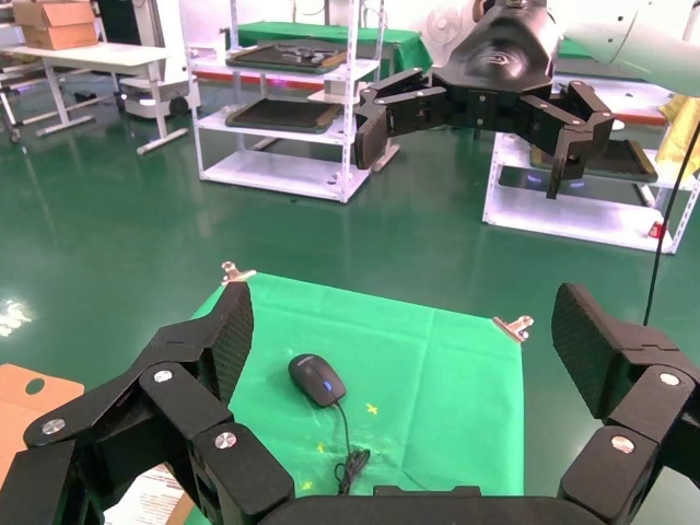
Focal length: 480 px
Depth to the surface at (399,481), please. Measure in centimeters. 59.4 centimeters, roughly.
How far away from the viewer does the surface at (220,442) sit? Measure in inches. Maybe 3.4 inches.
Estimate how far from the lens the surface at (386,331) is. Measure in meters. That's 0.821 meters.
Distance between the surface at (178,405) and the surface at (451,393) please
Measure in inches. Somewhere around 26.2 inches.
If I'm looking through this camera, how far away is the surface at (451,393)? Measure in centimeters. 71.3 centimeters or so.
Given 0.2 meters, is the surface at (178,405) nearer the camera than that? Yes
